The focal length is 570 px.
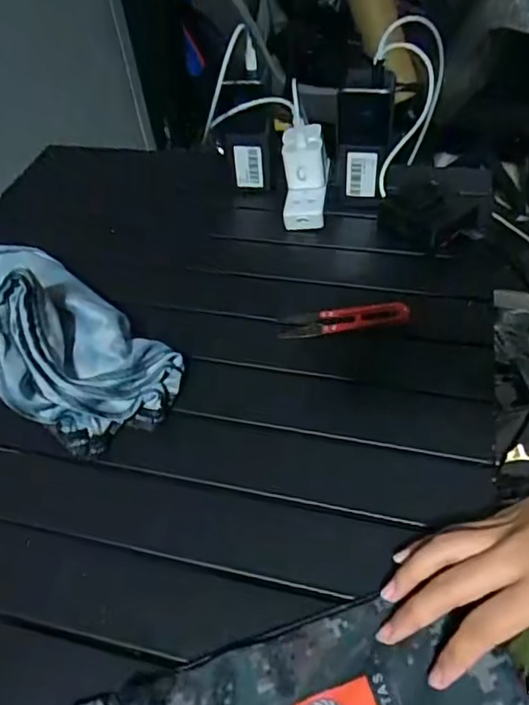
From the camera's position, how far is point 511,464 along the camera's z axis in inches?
29.36

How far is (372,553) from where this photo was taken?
1.228 ft

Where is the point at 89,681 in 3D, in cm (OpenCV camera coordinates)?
(-10.4, 19.5, 33.5)

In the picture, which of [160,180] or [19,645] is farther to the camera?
[160,180]

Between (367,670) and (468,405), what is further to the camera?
(468,405)

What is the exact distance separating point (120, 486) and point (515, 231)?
1019 mm

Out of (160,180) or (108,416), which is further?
(160,180)

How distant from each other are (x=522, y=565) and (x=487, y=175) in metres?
1.245

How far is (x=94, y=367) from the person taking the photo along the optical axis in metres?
0.434

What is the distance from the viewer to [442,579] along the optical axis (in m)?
0.313

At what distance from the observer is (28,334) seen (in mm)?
410

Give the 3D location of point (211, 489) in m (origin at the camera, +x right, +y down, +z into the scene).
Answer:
(-0.039, 0.100, 0.412)

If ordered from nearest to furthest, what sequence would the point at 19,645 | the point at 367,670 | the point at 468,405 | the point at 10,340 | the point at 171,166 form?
the point at 367,670 → the point at 19,645 → the point at 10,340 → the point at 171,166 → the point at 468,405

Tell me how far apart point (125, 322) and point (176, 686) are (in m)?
0.279

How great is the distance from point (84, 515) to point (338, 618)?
19.0cm

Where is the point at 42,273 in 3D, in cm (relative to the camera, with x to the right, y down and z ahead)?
(-20.6, -7.4, 52.3)

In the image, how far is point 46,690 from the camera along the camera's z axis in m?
0.335

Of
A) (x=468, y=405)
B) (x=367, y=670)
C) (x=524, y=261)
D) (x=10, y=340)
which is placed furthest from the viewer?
(x=524, y=261)

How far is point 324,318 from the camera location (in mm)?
515

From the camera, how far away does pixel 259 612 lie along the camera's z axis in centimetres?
35.5

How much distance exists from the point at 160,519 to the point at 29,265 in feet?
0.921

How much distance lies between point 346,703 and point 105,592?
164 millimetres

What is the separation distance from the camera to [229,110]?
58.4 centimetres
